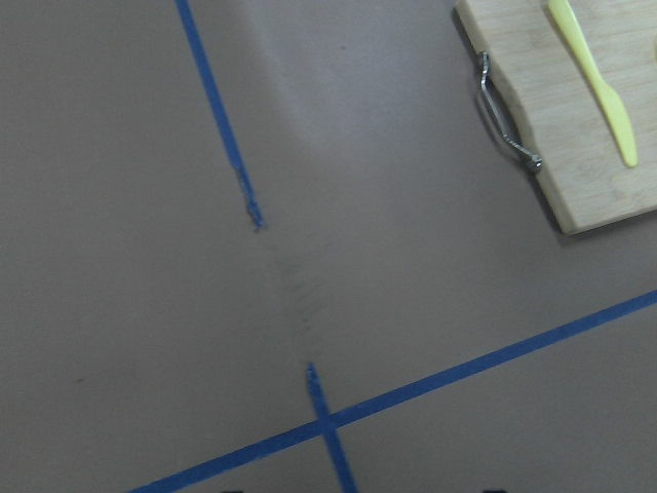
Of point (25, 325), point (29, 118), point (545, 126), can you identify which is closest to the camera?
point (25, 325)

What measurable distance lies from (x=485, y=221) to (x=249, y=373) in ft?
0.71

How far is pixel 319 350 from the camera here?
335mm

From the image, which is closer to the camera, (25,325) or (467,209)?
(25,325)

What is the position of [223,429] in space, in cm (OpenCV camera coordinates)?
(-6.9, 11.8, 31.2)

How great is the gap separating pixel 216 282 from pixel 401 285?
0.445 feet

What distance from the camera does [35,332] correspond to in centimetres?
31.4

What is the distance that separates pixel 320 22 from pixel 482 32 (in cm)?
14.1

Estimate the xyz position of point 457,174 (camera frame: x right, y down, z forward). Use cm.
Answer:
(10.5, -6.1, 39.0)

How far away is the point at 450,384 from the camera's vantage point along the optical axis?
341 millimetres

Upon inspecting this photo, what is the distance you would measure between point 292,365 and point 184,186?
0.504 feet

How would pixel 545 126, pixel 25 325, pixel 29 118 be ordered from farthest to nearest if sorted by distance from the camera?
pixel 545 126
pixel 29 118
pixel 25 325

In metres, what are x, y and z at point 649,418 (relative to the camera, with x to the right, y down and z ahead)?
(0.238, 0.126, 0.353)

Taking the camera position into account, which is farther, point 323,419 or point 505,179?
point 505,179

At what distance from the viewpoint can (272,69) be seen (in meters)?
0.39

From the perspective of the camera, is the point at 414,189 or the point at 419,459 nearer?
the point at 419,459

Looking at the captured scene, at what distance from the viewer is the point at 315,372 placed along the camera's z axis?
0.33 meters

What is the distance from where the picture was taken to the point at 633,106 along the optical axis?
40.7 centimetres

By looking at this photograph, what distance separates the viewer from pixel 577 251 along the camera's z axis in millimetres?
385

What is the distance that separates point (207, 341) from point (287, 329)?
0.181 feet

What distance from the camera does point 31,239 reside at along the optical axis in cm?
33.0

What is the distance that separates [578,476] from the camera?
335mm

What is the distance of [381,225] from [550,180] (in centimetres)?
14.3
